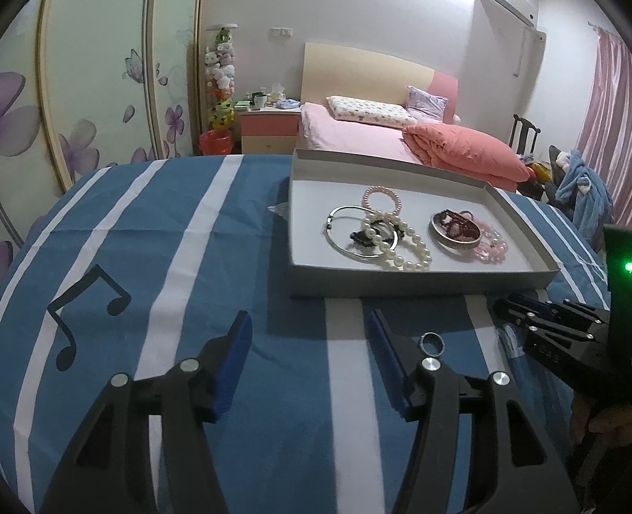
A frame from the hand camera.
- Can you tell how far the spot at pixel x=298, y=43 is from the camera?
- about 149.1 cm
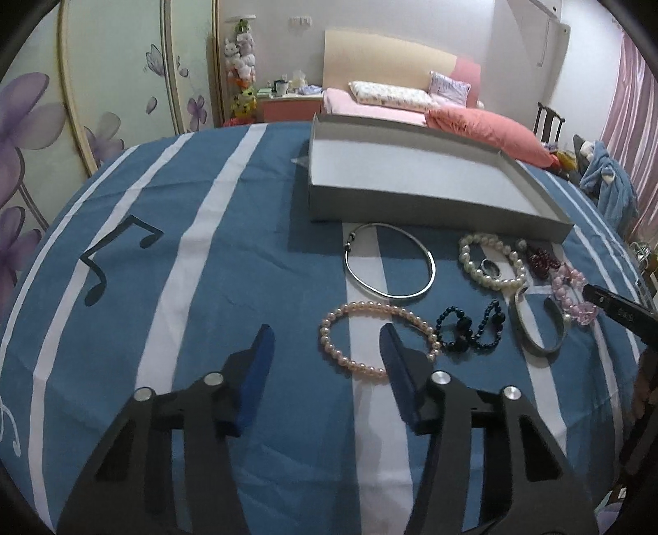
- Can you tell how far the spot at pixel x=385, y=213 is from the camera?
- about 19.7 cm
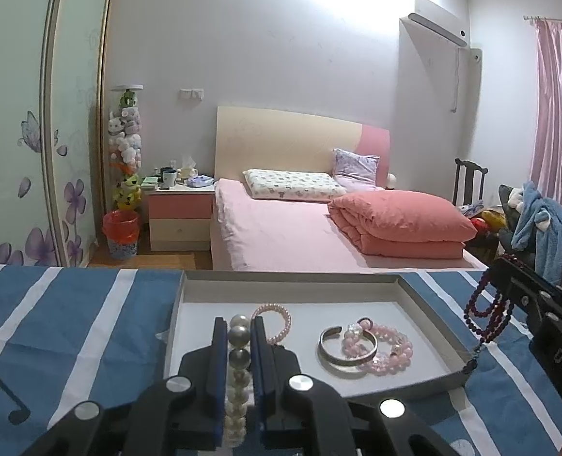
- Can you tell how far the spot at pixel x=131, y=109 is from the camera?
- about 172.2 cm
